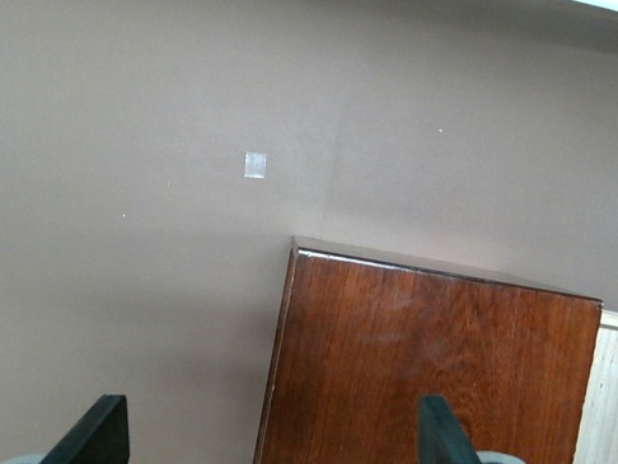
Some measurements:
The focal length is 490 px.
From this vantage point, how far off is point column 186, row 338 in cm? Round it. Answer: 59cm.
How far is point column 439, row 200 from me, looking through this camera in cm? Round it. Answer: 61cm.
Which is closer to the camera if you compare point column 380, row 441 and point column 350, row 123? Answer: Point column 380, row 441.
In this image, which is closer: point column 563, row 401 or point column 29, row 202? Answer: Point column 563, row 401.
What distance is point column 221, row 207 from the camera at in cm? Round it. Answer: 59cm.
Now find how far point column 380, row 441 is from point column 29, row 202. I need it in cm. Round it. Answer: 47cm.
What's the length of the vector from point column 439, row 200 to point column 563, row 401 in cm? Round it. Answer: 27cm.
